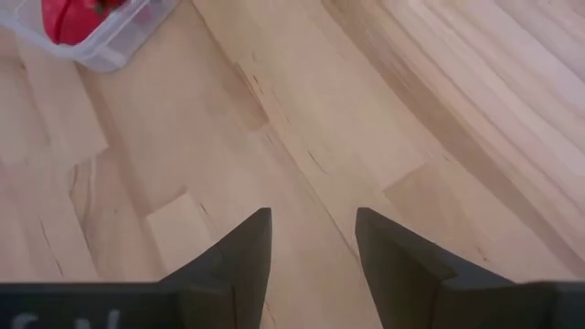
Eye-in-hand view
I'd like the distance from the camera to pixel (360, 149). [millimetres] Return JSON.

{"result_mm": 257}

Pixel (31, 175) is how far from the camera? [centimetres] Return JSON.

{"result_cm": 27.0}

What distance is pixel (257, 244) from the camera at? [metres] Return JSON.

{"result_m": 0.077}

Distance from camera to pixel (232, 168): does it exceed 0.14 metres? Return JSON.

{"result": true}

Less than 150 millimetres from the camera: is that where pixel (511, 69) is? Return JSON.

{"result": false}

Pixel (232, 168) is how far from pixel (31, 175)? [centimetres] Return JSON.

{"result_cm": 18.8}

